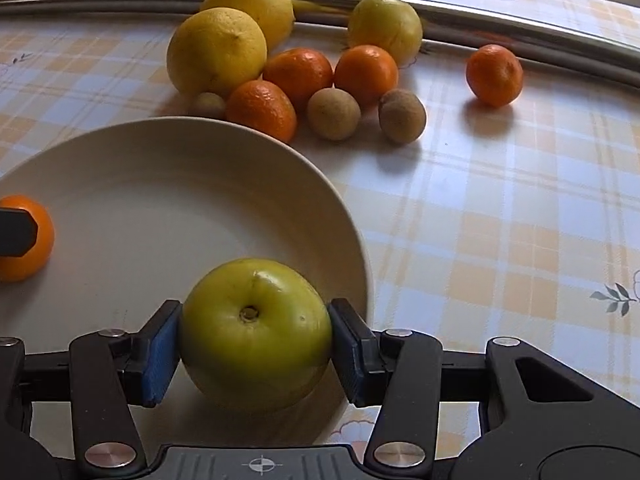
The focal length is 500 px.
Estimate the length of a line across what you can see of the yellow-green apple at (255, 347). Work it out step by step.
Real size ≈ 4.2 cm
Opposite edges: (255, 258), (255, 414)
Size in the image = 414 - 258 = 156 px
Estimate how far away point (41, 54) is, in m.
0.376
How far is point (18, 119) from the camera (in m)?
0.314
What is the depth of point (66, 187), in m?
0.233
